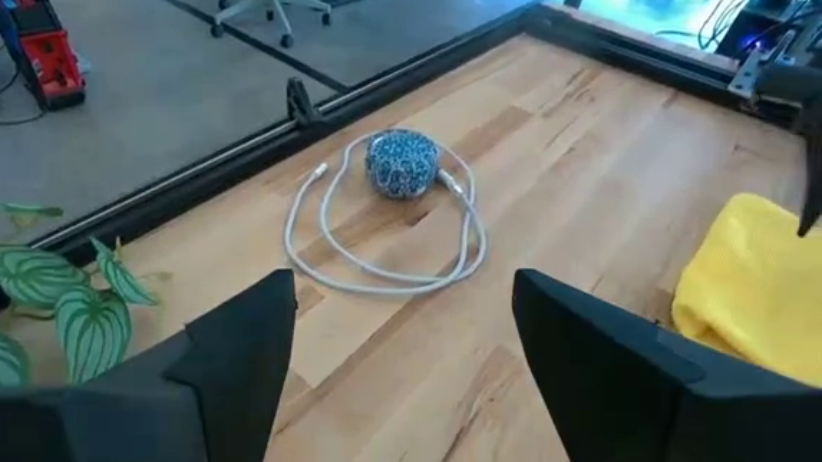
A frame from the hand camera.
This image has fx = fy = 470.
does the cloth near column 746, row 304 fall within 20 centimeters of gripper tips nope
